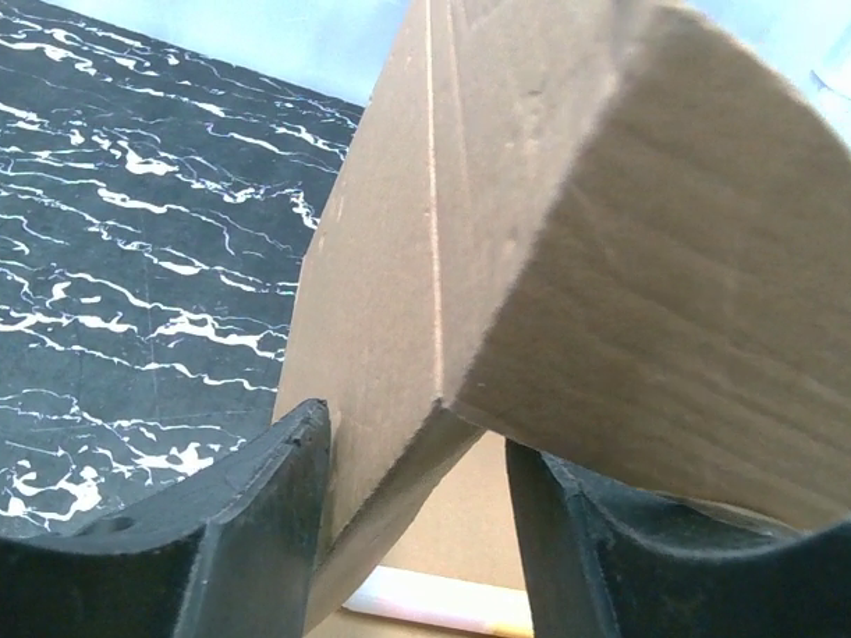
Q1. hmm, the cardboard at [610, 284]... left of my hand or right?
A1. right

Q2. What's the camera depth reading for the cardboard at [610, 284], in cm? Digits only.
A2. 7.7

